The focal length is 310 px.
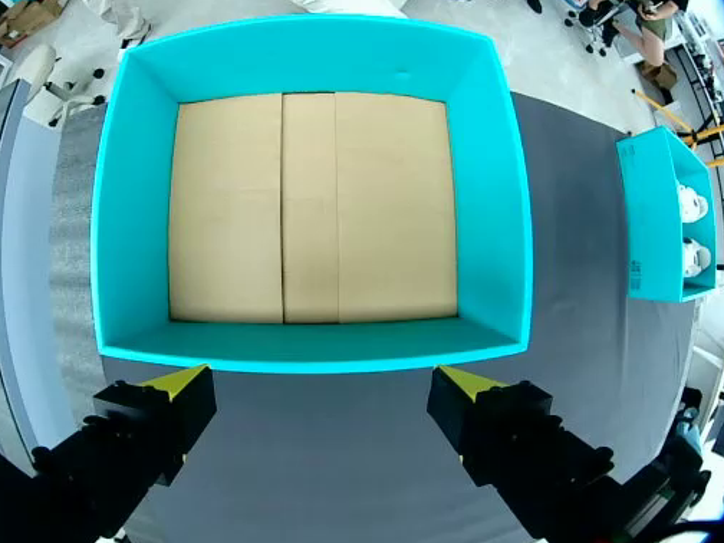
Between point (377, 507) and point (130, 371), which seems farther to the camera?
point (377, 507)

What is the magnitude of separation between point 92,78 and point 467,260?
6.480 ft

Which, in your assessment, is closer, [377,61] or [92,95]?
[377,61]

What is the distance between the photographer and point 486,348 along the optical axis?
0.752 feet

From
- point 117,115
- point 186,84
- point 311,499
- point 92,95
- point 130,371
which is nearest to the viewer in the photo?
point 117,115

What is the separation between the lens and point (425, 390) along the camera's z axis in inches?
14.47

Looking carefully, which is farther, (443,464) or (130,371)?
(443,464)

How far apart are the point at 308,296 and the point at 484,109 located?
0.279 meters

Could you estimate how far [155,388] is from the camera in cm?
7.1

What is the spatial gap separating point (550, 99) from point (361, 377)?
1.668 metres

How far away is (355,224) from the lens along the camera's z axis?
1.121 ft

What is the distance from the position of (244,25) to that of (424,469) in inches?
22.81

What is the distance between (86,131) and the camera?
0.287 m

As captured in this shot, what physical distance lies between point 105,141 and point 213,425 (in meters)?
0.362

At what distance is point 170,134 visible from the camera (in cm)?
29.3

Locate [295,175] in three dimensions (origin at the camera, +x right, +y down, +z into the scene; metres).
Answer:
(-0.075, -0.109, 0.329)

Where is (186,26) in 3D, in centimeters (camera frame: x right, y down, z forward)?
(-85.0, -125.0, 96.4)

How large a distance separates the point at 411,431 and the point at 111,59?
6.769ft

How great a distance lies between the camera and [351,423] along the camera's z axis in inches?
14.05

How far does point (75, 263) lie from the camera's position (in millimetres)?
299

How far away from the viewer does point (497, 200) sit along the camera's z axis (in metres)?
0.264

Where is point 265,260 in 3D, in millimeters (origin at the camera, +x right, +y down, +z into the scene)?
(-108, -12, 328)

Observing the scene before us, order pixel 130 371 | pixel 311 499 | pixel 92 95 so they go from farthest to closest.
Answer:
pixel 92 95 → pixel 311 499 → pixel 130 371
